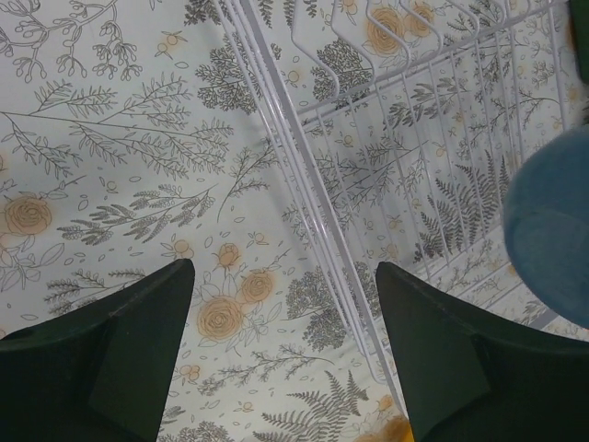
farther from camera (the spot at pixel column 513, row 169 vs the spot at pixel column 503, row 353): spot at pixel column 513, row 169
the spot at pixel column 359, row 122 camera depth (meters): 0.323
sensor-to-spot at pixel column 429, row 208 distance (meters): 0.370
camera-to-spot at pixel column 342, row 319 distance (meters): 0.353
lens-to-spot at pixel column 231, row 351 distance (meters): 0.316
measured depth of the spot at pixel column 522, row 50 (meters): 0.380
